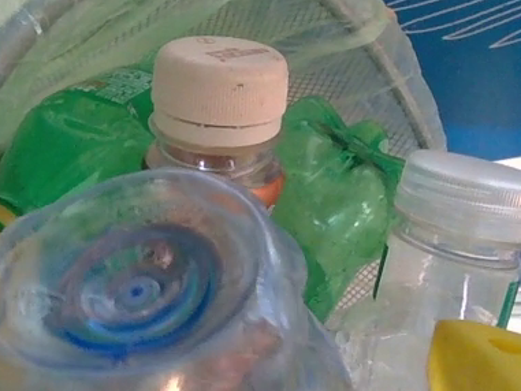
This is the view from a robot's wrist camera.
Someone behind the camera has a finger on the white cap located at (486,201). Should I tell them to slide it left or right to reach the green bottle located at (334,204)?
Left.
From the camera's viewpoint, on which side of the white cap located at (486,201) is the green bottle located at (334,204) located: left or right?
Left.
